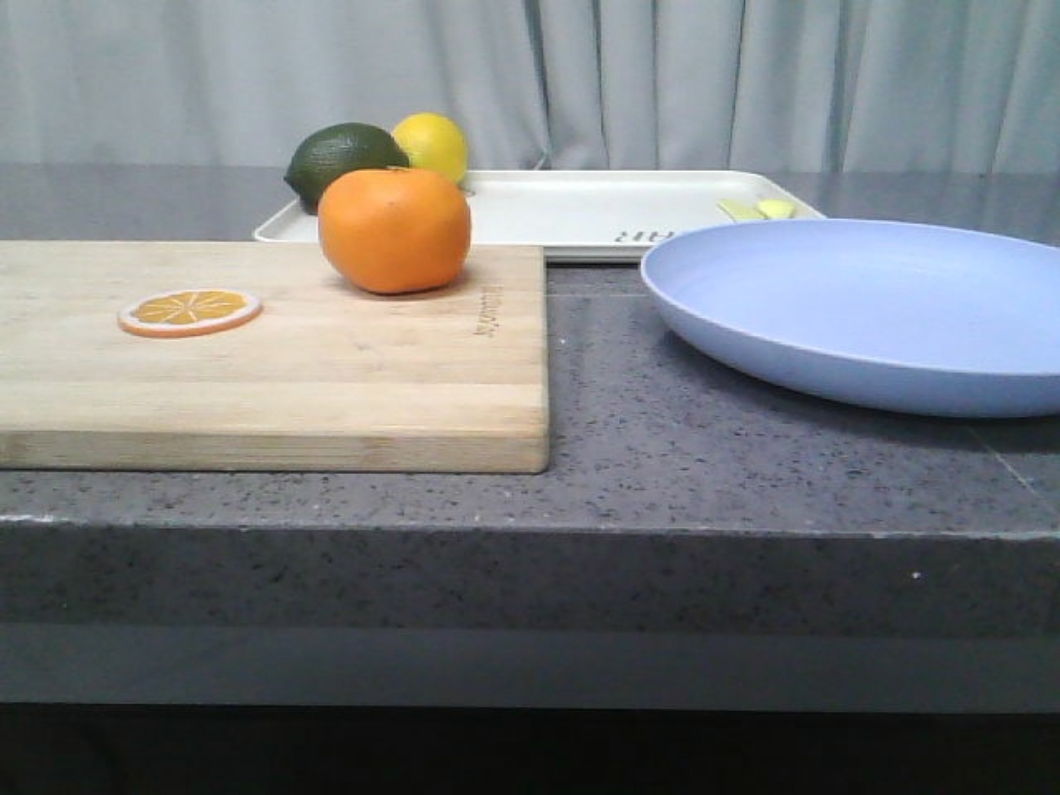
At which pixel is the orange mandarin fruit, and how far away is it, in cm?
(380, 229), 36.7 cm
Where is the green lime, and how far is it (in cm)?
(330, 151), 58.8 cm
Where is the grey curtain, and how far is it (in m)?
(525, 85), 0.794 m
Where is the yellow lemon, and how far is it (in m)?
(429, 141), 0.644 m
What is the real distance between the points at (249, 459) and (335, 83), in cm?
64.5
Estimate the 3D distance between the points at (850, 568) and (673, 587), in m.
0.054
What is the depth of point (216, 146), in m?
0.842
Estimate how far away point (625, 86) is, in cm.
79.4
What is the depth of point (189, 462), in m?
0.270
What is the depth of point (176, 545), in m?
0.249
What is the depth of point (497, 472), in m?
0.270
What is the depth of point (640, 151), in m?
0.820
